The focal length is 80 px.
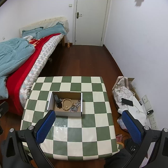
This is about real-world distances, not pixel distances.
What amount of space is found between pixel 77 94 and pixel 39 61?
624mm

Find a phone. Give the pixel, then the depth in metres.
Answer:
(127, 101), 0.745 metres

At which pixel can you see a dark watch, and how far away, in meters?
(58,102), 0.416 meters

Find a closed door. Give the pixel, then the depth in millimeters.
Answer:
(90,22), 1658 millimeters

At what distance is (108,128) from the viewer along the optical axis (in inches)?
14.34

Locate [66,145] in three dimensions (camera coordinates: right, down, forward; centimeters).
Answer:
(-9.1, 29.9, 29.7)

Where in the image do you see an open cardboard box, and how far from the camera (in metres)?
[65, 113], 0.377 metres

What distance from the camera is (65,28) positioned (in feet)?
5.509

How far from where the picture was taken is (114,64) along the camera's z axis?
1.525 metres

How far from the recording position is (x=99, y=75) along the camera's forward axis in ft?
4.324

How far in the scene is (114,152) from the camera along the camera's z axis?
269 mm

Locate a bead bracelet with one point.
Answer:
[67, 104]

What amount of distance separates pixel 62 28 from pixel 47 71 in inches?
44.53

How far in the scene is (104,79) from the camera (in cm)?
125.6

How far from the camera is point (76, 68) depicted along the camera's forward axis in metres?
1.394

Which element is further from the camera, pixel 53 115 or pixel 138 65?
pixel 138 65

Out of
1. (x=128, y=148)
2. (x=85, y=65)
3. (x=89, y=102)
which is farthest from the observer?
(x=85, y=65)

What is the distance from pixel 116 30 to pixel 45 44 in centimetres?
136.1

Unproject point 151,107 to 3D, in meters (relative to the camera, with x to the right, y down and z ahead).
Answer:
(0.694, 0.239, 0.572)

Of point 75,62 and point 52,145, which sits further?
point 75,62

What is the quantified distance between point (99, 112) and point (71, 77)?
13.22 inches

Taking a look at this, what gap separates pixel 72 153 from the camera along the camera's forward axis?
269 millimetres
